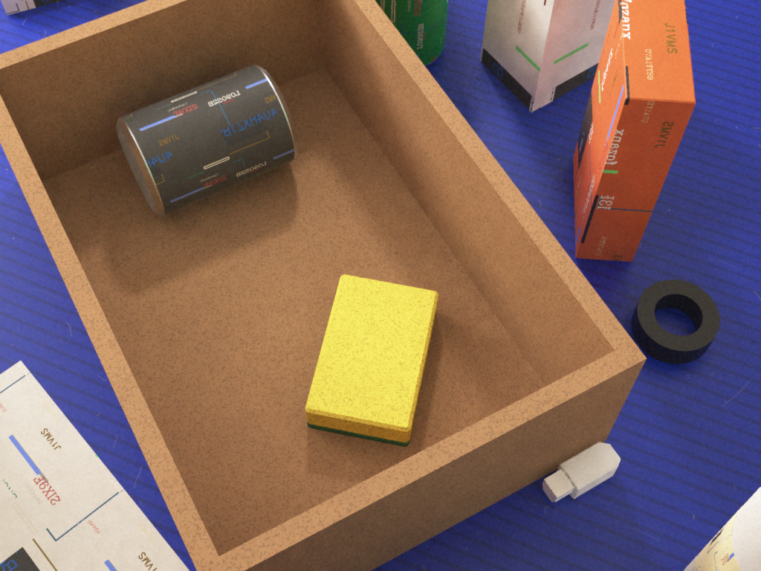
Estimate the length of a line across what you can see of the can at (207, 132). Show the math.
Physical size: about 7.2 cm
Endpoints: (189, 90), (230, 187)
Apparent size = sqrt((230 - 189)^2 + (187 - 90)^2) = 105 px
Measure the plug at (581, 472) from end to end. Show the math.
Physical size: about 5.1 cm
Endpoints: (546, 493), (615, 453)
Apparent size = sqrt((615 - 546)^2 + (493 - 453)^2) = 80 px
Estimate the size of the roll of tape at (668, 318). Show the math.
Physical size: about 5.3 cm
Endpoints: (638, 303), (712, 340)
Apparent size = sqrt((712 - 638)^2 + (340 - 303)^2) = 83 px
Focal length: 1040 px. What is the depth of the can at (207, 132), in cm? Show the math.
Distance from the camera = focal length * physical size / apparent size = 1040 * 7.2 / 105 = 71.3 cm
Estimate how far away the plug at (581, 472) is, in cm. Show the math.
Distance from the camera = focal length * physical size / apparent size = 1040 * 5.1 / 80 = 66.3 cm
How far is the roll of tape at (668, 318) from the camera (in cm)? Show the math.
Distance from the camera = focal length * physical size / apparent size = 1040 * 5.3 / 83 = 66.4 cm
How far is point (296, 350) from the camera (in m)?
0.696
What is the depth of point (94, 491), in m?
0.648
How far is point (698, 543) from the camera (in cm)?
63.4
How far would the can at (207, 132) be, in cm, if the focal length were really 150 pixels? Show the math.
Distance from the camera = focal length * physical size / apparent size = 150 * 7.2 / 105 = 10.3 cm
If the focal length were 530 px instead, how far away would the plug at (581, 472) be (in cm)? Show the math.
Distance from the camera = focal length * physical size / apparent size = 530 * 5.1 / 80 = 33.8 cm
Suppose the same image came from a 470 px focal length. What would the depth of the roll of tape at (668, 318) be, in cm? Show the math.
Distance from the camera = focal length * physical size / apparent size = 470 * 5.3 / 83 = 30.0 cm
